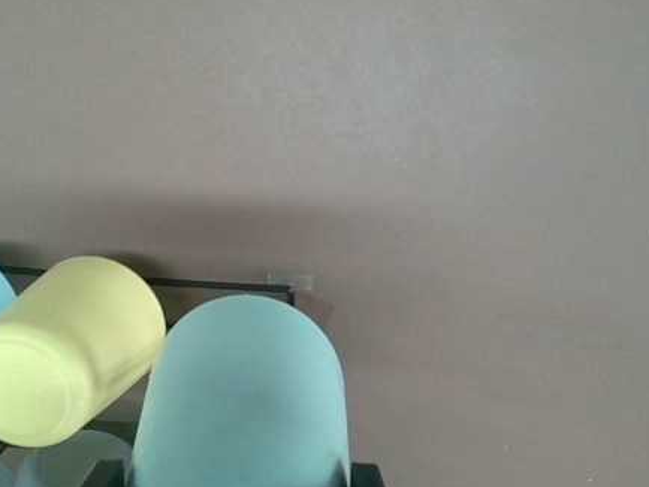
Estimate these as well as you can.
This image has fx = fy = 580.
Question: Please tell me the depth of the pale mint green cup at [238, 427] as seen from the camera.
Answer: 13.7 cm

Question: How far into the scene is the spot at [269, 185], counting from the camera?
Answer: 37.6 cm

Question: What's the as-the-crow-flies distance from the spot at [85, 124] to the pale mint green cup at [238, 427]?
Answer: 28.9 cm

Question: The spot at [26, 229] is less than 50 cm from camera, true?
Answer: yes

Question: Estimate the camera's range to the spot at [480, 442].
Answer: 41.5 cm

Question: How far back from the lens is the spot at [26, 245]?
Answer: 37.5 cm

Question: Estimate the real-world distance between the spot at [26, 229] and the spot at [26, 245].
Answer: 1.1 cm

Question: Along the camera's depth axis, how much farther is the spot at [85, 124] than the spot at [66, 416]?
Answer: 14.0 cm

